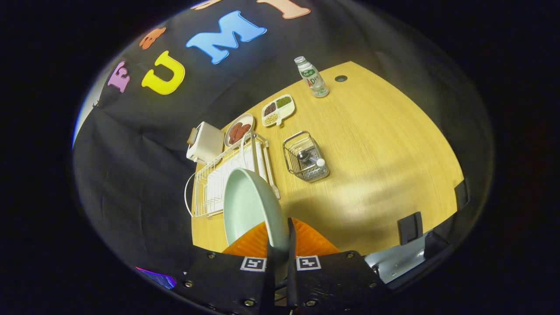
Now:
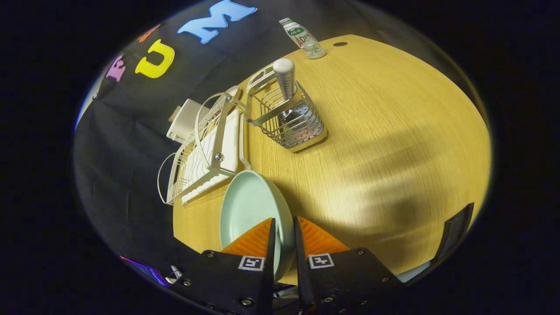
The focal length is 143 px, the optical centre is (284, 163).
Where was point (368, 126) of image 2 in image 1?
[354, 169]
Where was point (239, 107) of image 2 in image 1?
[259, 140]
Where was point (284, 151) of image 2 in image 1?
[302, 181]
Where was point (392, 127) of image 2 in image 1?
[367, 170]
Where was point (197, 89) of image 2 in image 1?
[209, 109]
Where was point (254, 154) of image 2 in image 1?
[279, 181]
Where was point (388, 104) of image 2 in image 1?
[368, 154]
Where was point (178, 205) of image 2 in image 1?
[199, 217]
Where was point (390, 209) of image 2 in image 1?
[362, 214]
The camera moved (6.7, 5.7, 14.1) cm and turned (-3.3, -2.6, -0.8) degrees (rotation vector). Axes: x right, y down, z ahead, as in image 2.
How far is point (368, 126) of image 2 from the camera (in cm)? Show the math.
In image 1: (354, 169)
Lens distortion: too large to triangulate
Estimated depth ≈ 15.9 cm
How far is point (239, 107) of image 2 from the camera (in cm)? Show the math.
In image 1: (259, 140)
Lens distortion: too large to triangulate
Estimated depth ≈ 40.9 cm
